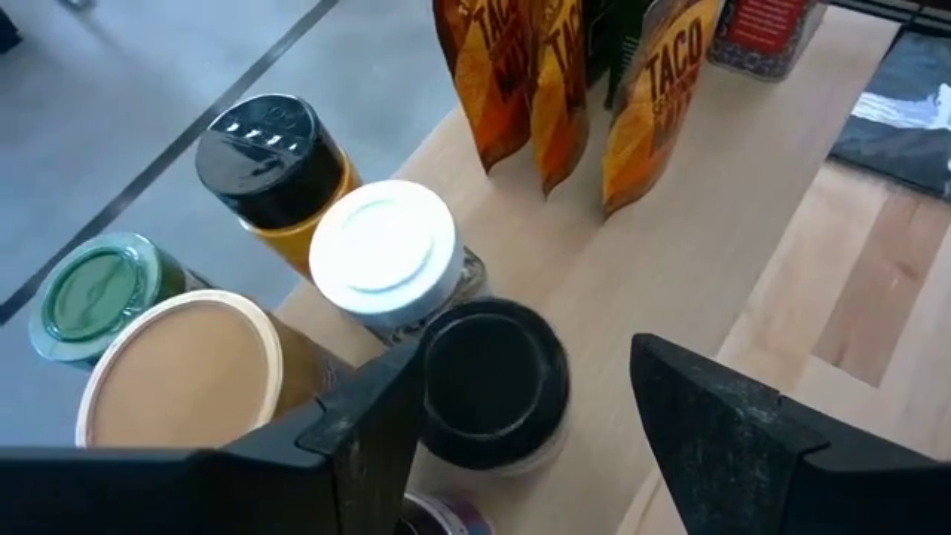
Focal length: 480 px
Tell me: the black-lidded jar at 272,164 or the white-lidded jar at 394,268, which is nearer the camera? The white-lidded jar.
